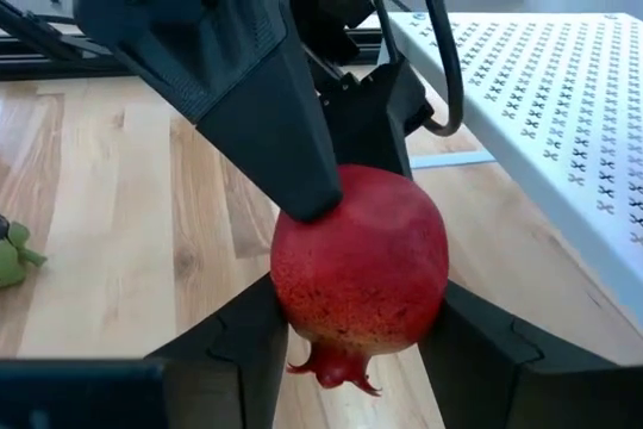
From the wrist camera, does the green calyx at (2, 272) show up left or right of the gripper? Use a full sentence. In this image, the green calyx at (2, 272) sits on the gripper's left.
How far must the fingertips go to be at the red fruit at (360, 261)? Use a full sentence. Right now, the red fruit at (360, 261) is 0.031 metres from the gripper tips.
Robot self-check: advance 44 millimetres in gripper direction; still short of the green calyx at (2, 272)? yep
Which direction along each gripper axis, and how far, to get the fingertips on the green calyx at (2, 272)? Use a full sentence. Move the gripper 0.196 metres to the left, 0.055 metres down and 0.105 metres forward.
